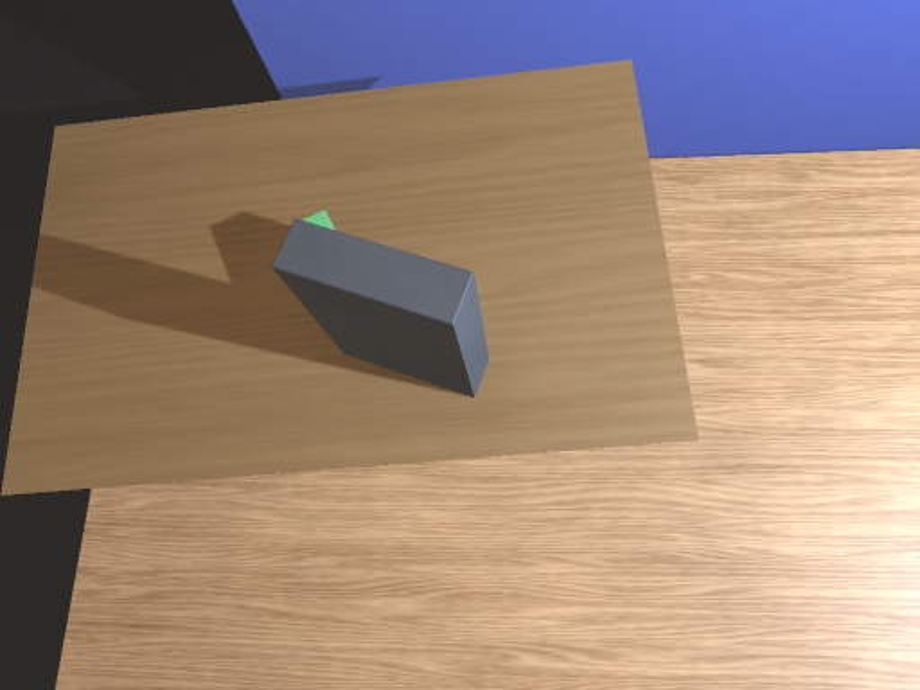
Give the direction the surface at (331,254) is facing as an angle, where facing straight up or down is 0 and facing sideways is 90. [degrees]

0

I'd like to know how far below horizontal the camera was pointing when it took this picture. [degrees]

71

